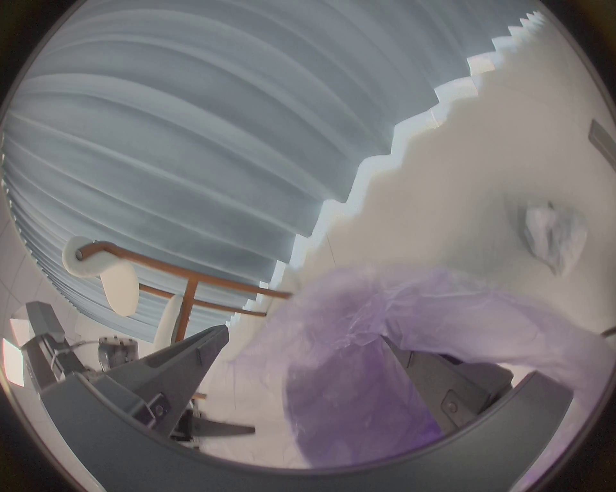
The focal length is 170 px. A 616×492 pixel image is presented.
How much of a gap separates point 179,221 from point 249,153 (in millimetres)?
352

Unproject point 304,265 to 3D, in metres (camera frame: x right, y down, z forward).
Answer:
(-0.013, 0.081, 0.698)

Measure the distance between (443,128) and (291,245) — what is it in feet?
2.23

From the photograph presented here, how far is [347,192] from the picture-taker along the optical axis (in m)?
0.53

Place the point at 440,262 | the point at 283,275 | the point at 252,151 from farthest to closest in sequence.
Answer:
the point at 283,275
the point at 252,151
the point at 440,262

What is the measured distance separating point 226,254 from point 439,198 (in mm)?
793

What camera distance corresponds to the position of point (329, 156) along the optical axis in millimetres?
472

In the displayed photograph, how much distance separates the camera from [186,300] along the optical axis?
0.41m

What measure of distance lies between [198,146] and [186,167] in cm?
7.2

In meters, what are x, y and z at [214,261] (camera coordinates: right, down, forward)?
(-0.426, 0.070, 0.701)

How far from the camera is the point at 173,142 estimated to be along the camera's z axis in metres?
0.36

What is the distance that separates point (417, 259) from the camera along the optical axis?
0.32 meters

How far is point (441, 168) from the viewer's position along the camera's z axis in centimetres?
30.6

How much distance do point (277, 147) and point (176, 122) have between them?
33.9cm

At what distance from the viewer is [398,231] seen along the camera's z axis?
1.241 ft

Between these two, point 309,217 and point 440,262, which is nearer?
point 440,262

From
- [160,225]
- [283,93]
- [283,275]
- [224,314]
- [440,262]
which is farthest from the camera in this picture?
[224,314]

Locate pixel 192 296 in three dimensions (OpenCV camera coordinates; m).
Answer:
(-0.342, 0.149, 0.422)

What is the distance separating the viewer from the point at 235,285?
1.576 feet

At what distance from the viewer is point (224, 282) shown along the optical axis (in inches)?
18.30

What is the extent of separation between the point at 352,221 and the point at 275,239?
327mm

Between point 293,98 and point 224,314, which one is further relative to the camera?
point 224,314

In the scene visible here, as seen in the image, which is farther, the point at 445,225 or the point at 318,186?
the point at 318,186
